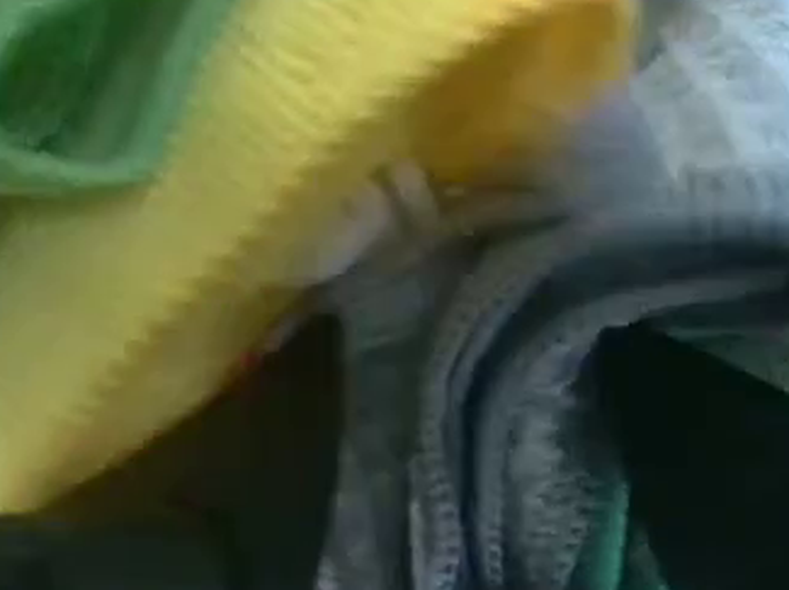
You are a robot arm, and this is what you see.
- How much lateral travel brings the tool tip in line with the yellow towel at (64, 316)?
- Left 4.6 cm.
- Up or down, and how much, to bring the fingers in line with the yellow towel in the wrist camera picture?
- Up 1.5 cm.
